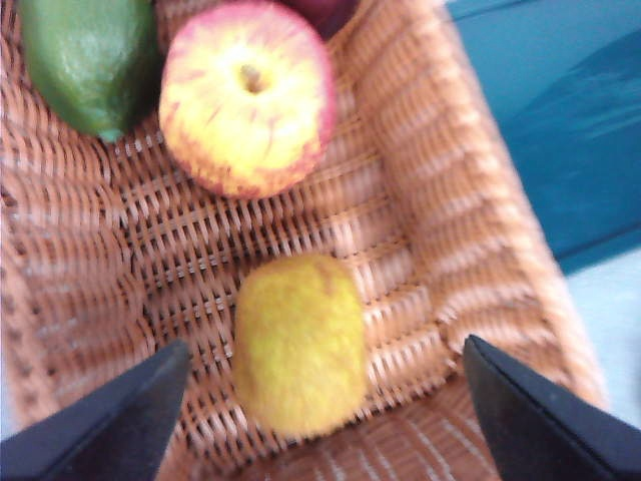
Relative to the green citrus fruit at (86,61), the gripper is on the right.
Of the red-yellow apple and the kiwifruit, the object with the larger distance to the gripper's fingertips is the red-yellow apple.
